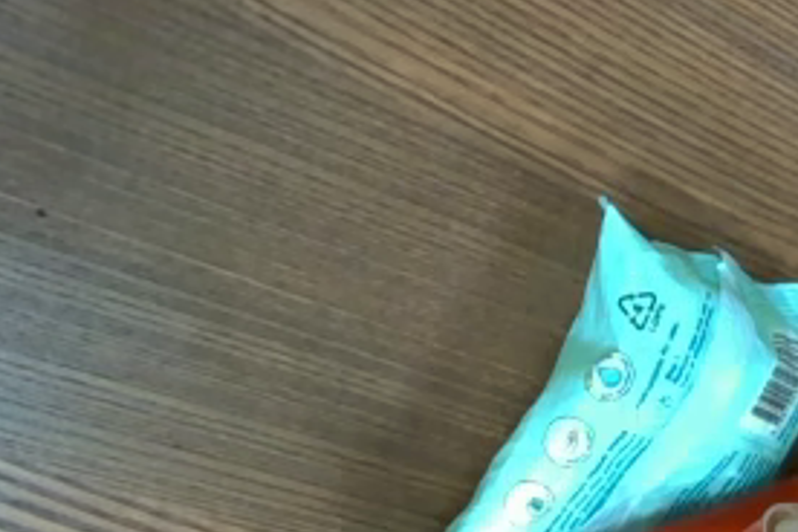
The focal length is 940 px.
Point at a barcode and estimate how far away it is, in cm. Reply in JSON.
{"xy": [787, 383], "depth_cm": 24.1}
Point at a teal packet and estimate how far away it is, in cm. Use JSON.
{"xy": [663, 420], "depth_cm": 22.9}
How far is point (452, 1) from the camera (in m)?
0.221
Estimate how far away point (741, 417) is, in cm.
23.7
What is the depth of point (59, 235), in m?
0.216
